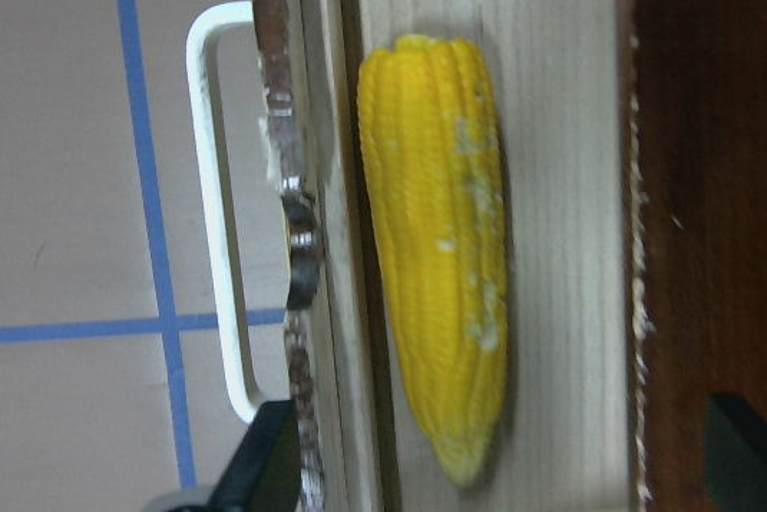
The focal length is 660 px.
Q: How far back from the lens is the handle at pixel column 228, row 16?
A: Around 243 mm
Q: Does the robot need to move its hand up or down, as its camera sees things, to point at the handle at pixel column 228, row 16?
A: Up
Q: Determine whether the handle at pixel column 228, row 16 is positioned to the right of the gripper in the frame. Answer yes or no.
A: No
